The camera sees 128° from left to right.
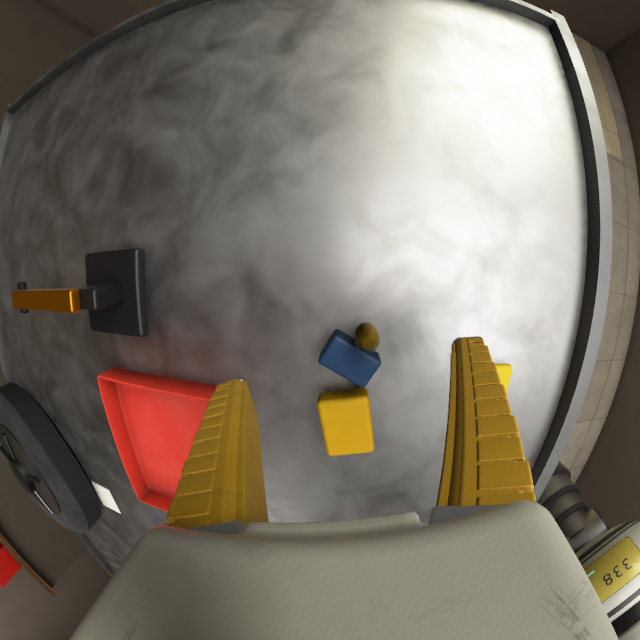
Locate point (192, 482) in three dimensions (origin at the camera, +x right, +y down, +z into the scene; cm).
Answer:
(-4.0, 5.1, 7.3)

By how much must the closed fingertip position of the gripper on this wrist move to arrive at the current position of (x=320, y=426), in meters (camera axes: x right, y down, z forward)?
(-0.017, 0.056, 0.072)

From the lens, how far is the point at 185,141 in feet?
0.64

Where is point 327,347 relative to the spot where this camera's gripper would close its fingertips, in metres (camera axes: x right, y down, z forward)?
(-0.012, -0.017, 0.034)

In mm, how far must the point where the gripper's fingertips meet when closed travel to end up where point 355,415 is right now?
58

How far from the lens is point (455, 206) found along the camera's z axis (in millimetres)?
186

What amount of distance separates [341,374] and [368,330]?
0.132 ft

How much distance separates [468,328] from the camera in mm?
205

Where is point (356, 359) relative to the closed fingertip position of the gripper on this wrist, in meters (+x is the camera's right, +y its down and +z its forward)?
(0.008, -0.009, 0.033)

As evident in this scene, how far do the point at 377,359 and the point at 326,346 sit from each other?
0.04 m

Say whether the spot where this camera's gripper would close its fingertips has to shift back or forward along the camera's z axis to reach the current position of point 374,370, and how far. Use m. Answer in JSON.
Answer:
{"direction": "forward", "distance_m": 0.033}

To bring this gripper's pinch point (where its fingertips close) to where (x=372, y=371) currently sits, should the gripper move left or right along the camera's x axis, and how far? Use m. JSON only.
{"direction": "right", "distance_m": 0.019}

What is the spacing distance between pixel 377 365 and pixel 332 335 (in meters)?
0.04

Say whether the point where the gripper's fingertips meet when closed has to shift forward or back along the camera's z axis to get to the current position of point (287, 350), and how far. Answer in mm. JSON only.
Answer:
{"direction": "forward", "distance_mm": 60}

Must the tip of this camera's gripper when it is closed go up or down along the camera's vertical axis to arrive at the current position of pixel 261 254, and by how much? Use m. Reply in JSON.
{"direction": "up", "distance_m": 0.085}

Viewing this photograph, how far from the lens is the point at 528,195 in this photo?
17.5cm

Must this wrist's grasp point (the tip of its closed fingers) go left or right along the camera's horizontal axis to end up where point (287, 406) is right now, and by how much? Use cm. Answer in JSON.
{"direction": "left", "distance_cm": 4.5}

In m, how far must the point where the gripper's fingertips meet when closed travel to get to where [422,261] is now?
0.10

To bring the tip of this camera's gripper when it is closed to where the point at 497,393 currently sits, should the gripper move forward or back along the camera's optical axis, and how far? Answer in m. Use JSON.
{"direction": "back", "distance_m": 0.079}

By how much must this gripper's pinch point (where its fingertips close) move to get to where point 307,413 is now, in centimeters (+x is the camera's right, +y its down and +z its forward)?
(-2.8, 4.3, 7.0)
